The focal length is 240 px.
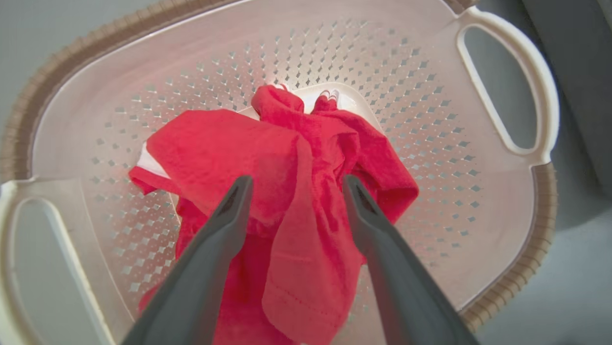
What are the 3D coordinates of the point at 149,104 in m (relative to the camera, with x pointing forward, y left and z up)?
(0.173, 0.117, 0.051)

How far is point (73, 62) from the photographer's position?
0.118 m

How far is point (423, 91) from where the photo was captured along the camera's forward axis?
19.4 cm

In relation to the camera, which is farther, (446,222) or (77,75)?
(446,222)

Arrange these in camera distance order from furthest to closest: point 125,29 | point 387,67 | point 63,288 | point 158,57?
point 63,288, point 387,67, point 158,57, point 125,29

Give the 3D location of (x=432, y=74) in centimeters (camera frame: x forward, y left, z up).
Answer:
(18.0, -9.8, 7.6)

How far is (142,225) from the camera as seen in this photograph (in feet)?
0.663

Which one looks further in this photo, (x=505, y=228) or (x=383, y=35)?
(x=383, y=35)

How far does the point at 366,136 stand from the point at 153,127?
176 millimetres

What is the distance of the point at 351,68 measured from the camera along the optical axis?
23.1cm

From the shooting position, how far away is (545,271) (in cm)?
30.8

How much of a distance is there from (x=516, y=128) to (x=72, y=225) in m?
0.492

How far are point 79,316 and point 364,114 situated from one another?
0.381 meters

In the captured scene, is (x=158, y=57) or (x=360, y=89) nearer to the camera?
(x=158, y=57)

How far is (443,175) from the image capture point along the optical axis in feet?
0.675

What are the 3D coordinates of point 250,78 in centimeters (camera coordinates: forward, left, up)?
(20.7, 4.9, 8.4)

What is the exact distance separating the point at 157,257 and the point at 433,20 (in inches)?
11.13

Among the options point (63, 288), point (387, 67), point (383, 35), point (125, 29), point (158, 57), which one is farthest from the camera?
point (63, 288)

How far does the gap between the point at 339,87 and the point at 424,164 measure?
0.395 feet

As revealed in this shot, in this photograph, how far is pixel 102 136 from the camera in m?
0.163

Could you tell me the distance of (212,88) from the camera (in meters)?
0.194

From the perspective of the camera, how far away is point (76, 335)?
0.794 feet

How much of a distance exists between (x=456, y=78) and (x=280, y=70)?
0.469 feet
